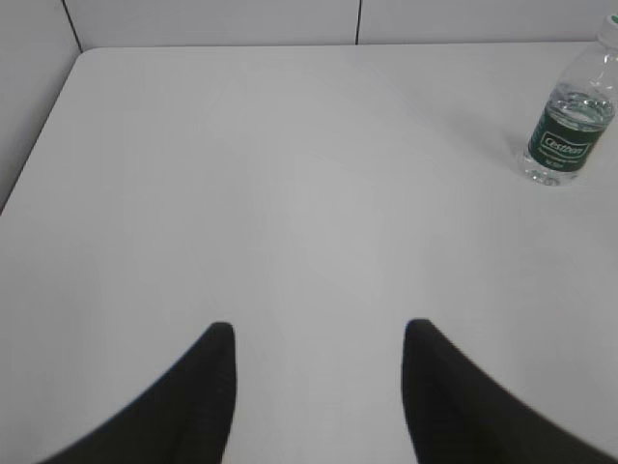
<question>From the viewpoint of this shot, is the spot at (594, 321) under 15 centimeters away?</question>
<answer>no</answer>
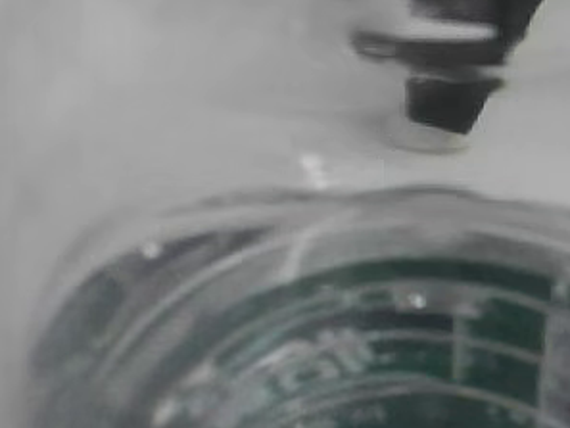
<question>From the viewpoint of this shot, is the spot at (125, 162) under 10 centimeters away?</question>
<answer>no</answer>
